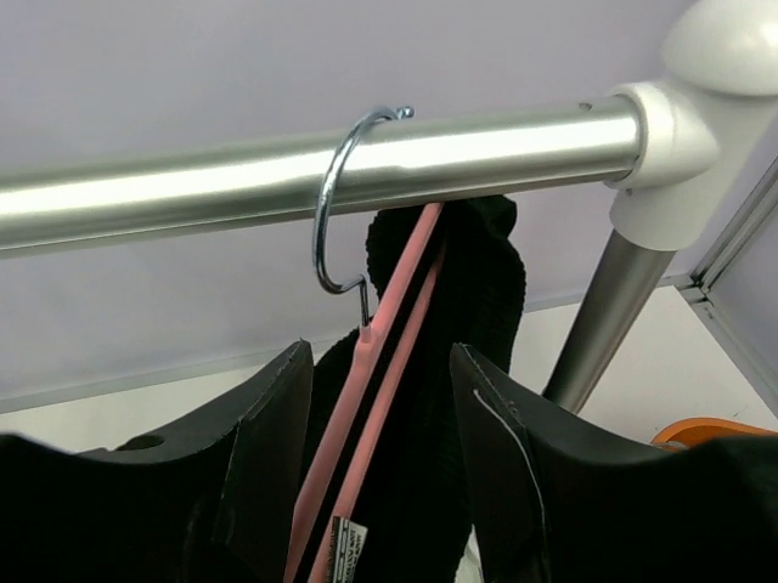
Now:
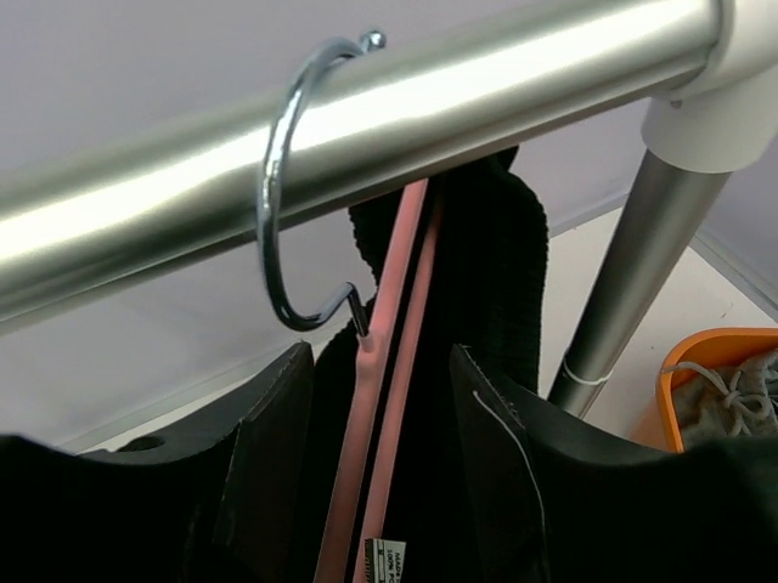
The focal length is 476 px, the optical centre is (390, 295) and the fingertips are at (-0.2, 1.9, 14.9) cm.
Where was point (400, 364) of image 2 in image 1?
[393, 365]
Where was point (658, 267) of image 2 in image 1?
[617, 322]
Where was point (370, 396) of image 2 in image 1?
[360, 380]
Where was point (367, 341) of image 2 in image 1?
[366, 333]
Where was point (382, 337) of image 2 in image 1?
[378, 335]
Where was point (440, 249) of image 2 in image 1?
[440, 282]
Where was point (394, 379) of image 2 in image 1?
[386, 377]
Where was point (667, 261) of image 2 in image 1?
[624, 319]
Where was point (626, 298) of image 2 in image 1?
[593, 346]
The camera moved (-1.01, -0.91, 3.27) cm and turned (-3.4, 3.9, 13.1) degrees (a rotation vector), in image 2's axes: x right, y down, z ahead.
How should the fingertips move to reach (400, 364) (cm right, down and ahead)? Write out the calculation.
In image 1: (393, 365)
Lens distortion: small
Corrected for the turn = (393, 365) rotated by (3.4, -3.9, -13.1) degrees = (373, 338)
Shift in x = 373 − 400 = -27 px
Pixels from centre = 373 − 390 = -17 px
Depth = (focal length × move right − pixels from centre × move ahead) / shift = (476 × (-1.01) − (-17) × 3.27) / (-27) = (-480.76 − (-55.59)) / (-27) = -425.17 / (-27) = 15.7 cm
Right of the camera = (x − centre x) × depth / focal length = (400 − 390) × 15.7 / 476 = 0.3 cm
Down from the camera = (y − centre y) × depth / focal length = (364 − 295) × 15.7 / 476 = 2.3 cm
Offset = (right, down, depth) − fingertips = (0.3, 2.3, 15.7) − (-0.2, 1.9, 14.9) = (0.5, 0.4, 0.8) cm
Would the fingertips close on that exact spot? yes
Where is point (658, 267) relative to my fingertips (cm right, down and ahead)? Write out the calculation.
In image 1: (617, 322)
Lens distortion: small
Corrected for the turn = (617, 322) rotated by (3.4, -3.9, -13.1) degrees = (576, 247)
Shift in x = 576 − 658 = -82 px
Pixels from centre = 576 − 390 = 186 px
Depth = (focal length × move right − pixels from centre × move ahead) / shift = (476 × (-1.01) − 186 × 3.27) / (-82) = (-480.76 − 608.22) / (-82) = -1088.98 / (-82) = 13.3 cm
Right of the camera = (x − centre x) × depth / focal length = (658 − 390) × 13.3 / 476 = 7.5 cm
Down from the camera = (y − centre y) × depth / focal length = (267 − 295) × 13.3 / 476 = -0.8 cm
Offset = (right, down, depth) − fingertips = (7.5, -0.8, 13.3) − (-0.2, 1.9, 14.9) = (7.7, -2.7, -1.6) cm
Would the fingertips close on that exact spot? no
